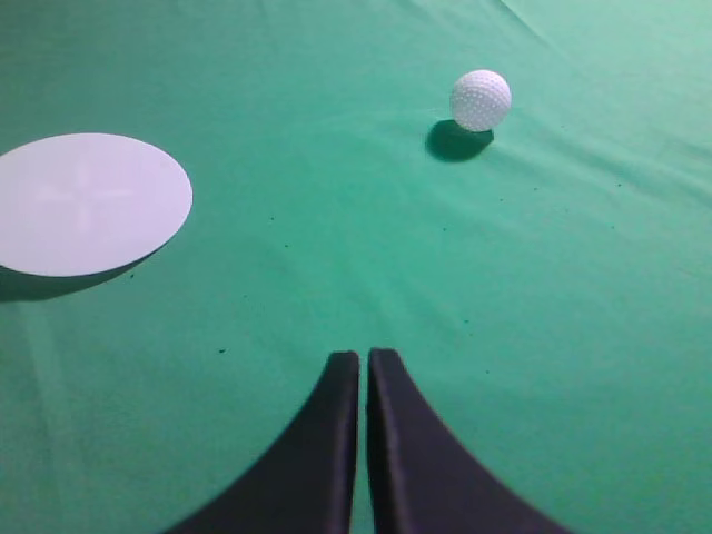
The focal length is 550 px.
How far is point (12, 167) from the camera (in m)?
0.322
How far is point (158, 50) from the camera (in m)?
0.449
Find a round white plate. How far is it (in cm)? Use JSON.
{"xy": [92, 203], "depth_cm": 31.2}
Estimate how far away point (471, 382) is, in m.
0.245
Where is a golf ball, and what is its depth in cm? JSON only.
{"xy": [481, 100], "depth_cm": 34.8}
